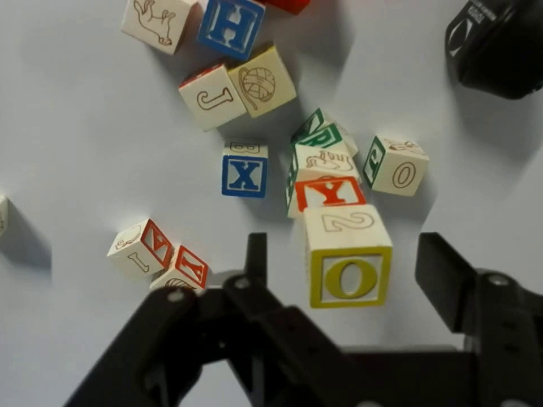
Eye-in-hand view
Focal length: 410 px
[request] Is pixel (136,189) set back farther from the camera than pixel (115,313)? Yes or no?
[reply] no
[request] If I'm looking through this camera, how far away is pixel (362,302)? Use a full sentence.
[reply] From the viewpoint of this photo, pixel (362,302) is 16.5 centimetres away.
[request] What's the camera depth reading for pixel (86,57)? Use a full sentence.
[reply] Along the camera's viewing axis, pixel (86,57) is 25.7 centimetres out.
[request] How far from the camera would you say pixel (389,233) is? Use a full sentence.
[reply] In camera coordinates, pixel (389,233) has a depth of 32.5 centimetres.
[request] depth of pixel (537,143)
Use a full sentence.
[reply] The range from the camera to pixel (537,143) is 28.8 centimetres.
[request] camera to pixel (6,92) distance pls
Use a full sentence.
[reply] The camera is separated from pixel (6,92) by 26.8 centimetres.
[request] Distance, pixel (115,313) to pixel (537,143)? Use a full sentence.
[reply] The 3D distance between pixel (115,313) and pixel (537,143) comes to 36.0 centimetres.
